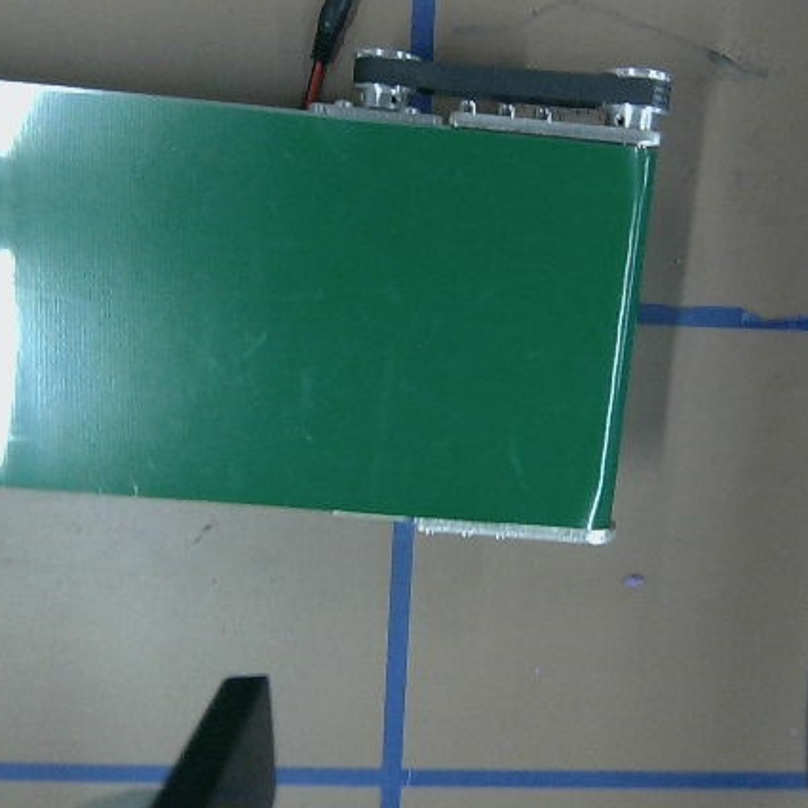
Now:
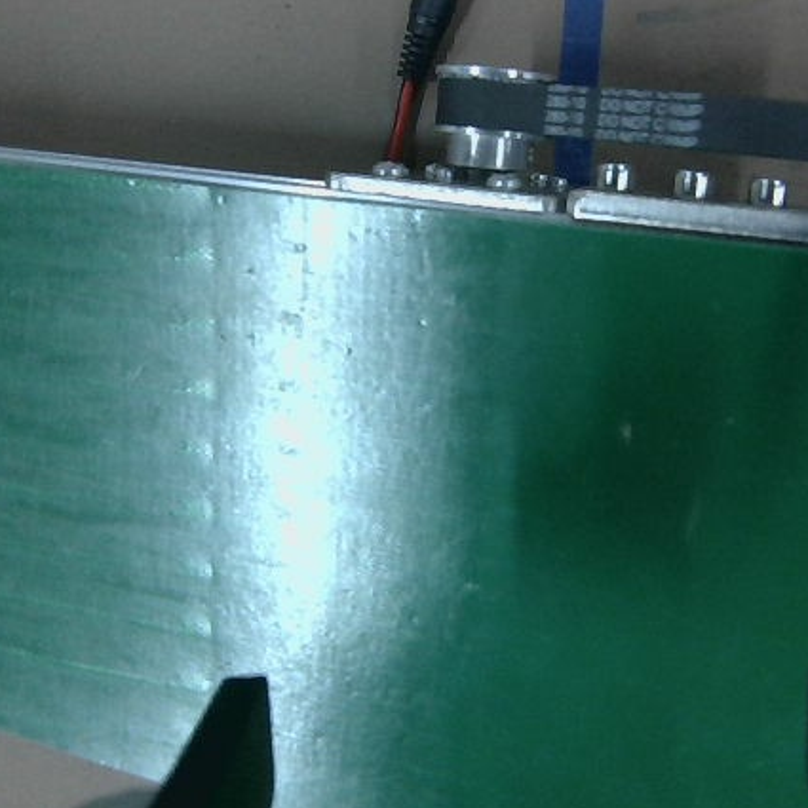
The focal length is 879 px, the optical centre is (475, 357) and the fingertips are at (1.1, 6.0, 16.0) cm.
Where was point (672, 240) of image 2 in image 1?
[500, 136]
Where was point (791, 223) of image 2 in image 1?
[557, 127]
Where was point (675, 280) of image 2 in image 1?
[503, 156]
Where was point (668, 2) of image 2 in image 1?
[470, 23]
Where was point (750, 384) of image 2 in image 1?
[538, 206]
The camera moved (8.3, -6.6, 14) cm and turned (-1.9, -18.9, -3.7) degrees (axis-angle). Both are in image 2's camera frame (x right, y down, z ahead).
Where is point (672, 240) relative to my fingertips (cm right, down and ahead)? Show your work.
Same point in image 1: (500, 136)
Lens distortion: small
Without the rotation = (500, 136) rotated by (1.9, 18.9, 3.7) degrees = (823, 100)
Disparity in x = 823 - 672 = 151 px
Pixels from centre = 823 - 475 = 348 px
Depth = (focal length * move right - pixels from centre * move ahead) / disparity = (879 * 8.3 - 348 * 14) / 151 = (7295.7 - 4872) / 151 = 2423.7 / 151 = 16.1 cm
Right of the camera = (x - centre x) * depth / focal length = (672 - 475) * 16.1 / 879 = 3.6 cm
Down from the camera = (y - centre y) * depth / focal length = (240 - 357) * 16.1 / 879 = -2.1 cm
From the fingertips = (right, down, depth) - fingertips = (3.6, -2.1, 16.1) - (1.1, 6.0, 16.0) = (2.5, -8.1, 0.1) cm
Would closing now pinch that exact spot? no
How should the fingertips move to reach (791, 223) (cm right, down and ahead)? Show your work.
Same point in image 1: (557, 127)
Lens distortion: small
Without the rotation = (557, 127) rotated by (1.9, 18.9, 3.7) degrees = (891, 88)
Disparity in y = 88 - 223 = -135 px
Pixels from centre = 88 - 357 = -269 px
Depth = (focal length * move down - pixels from centre * move ahead) / disparity = (879 * (-6.6) - (-269) * 14) / (-135) = (-5801.4 - (-3766)) / (-135) = -2035.4 / (-135) = 15.1 cm
Right of the camera = (x - centre x) * depth / focal length = (791 - 475) * 15.1 / 879 = 5.4 cm
Down from the camera = (y - centre y) * depth / focal length = (223 - 357) * 15.1 / 879 = -2.3 cm
From the fingertips = (right, down, depth) - fingertips = (5.4, -2.3, 15.1) - (1.1, 6.0, 16.0) = (4.3, -8.3, -0.9) cm
Would closing now pinch that exact spot? no
